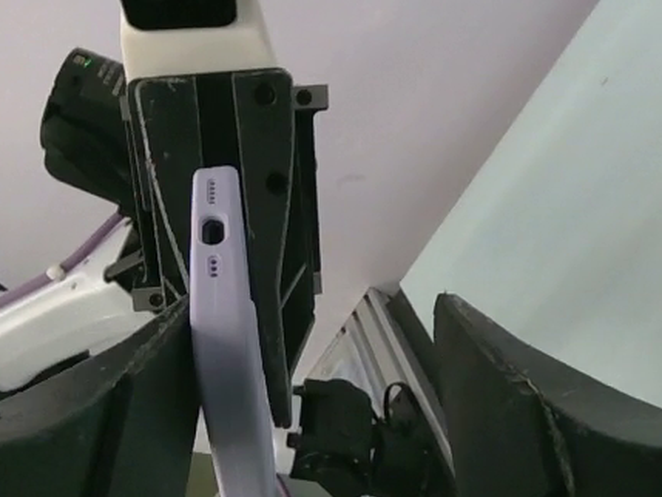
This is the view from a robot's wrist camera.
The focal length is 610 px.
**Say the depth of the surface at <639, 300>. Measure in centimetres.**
Around 46.1 centimetres.

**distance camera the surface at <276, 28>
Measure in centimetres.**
Roughly 68.2 centimetres.

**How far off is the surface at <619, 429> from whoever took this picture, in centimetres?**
Roughly 6.5 centimetres.

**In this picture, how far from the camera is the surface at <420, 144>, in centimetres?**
The camera is 77.3 centimetres from the surface at <420, 144>.

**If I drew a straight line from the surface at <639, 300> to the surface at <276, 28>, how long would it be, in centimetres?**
I'd say 47.1 centimetres.

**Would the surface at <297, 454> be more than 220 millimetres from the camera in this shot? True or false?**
True

